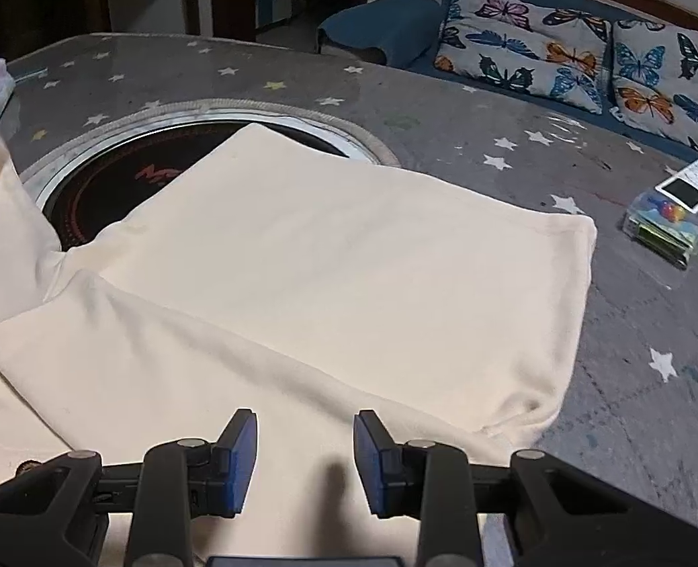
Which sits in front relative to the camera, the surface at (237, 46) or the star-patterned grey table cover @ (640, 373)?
the star-patterned grey table cover @ (640, 373)
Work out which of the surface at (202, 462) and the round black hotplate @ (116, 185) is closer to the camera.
the surface at (202, 462)
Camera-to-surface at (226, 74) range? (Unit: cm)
53.1 centimeters
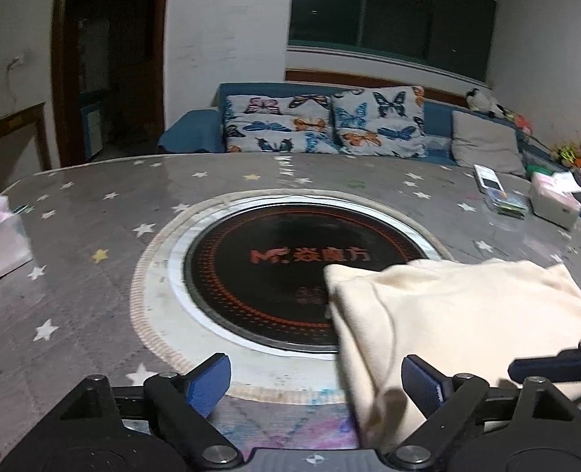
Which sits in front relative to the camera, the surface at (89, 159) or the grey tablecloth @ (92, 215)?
the grey tablecloth @ (92, 215)
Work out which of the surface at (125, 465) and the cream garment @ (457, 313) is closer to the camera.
the surface at (125, 465)
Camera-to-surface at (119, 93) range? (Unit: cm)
324.4 centimeters
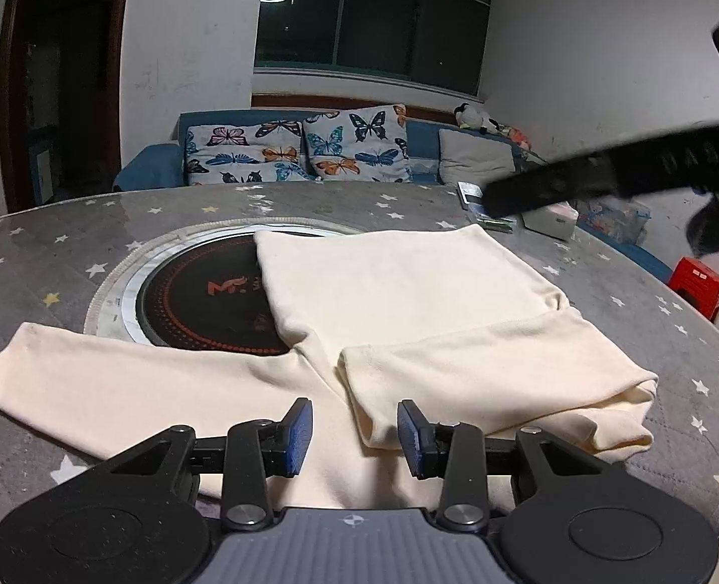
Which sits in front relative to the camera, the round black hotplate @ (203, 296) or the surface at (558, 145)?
the round black hotplate @ (203, 296)
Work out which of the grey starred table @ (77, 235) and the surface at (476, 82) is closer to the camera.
the grey starred table @ (77, 235)
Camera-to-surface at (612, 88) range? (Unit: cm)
175.7 centimeters
